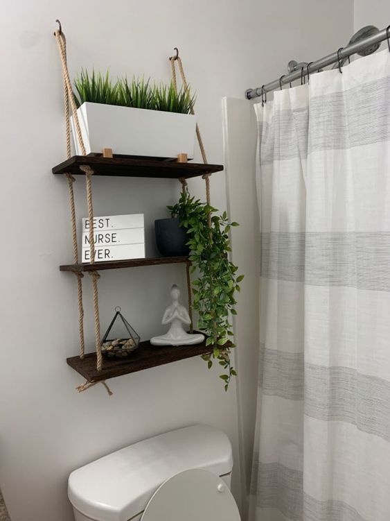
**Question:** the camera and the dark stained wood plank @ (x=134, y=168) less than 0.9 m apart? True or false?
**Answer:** False.

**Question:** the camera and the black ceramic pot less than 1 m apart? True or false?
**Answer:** False.

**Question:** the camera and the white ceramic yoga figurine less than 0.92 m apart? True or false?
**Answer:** False.

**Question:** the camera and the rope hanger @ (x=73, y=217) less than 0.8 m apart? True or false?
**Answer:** False.

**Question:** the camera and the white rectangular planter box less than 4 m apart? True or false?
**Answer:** True.

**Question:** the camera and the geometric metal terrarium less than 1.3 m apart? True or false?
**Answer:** False.

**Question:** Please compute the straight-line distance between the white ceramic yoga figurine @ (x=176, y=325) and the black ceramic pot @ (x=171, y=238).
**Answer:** 0.23 m or so.

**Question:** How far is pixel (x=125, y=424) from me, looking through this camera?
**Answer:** Approximately 1.79 m.

